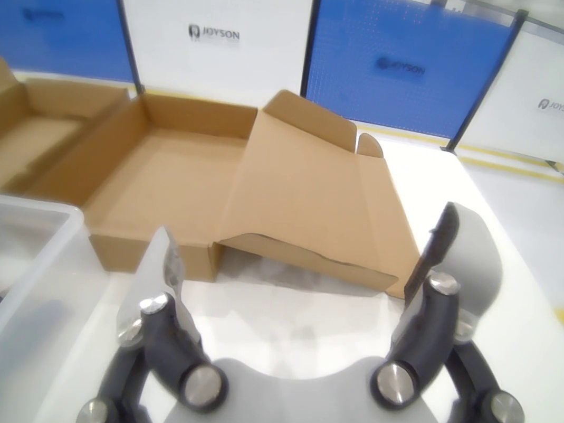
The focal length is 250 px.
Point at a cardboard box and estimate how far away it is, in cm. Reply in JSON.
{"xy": [278, 182], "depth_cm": 34.2}
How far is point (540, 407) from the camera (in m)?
0.240
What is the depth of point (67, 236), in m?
0.196
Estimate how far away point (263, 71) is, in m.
2.132
